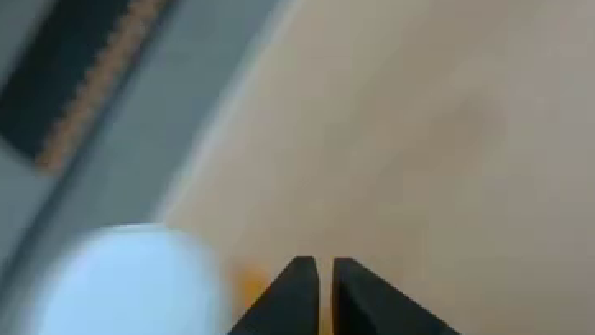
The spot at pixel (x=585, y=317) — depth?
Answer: It's roughly 12.1 cm from the lens.
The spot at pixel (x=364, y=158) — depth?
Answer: It's roughly 15.5 cm from the lens.
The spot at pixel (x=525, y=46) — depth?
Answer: It's roughly 14.6 cm from the lens.
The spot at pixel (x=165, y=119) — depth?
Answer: It's roughly 146.9 cm from the lens.
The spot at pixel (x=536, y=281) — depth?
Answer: It's roughly 12.8 cm from the lens.
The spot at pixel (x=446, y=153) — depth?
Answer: It's roughly 14.6 cm from the lens.
